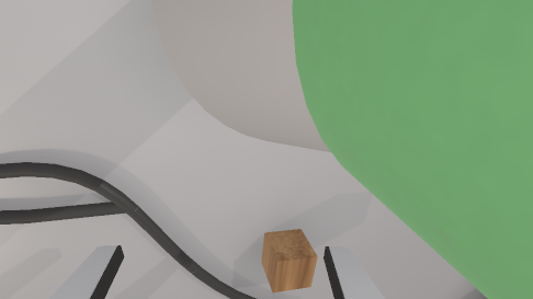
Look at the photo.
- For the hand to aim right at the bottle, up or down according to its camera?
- up
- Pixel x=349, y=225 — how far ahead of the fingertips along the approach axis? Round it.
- 3 inches
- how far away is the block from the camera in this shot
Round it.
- 7 inches
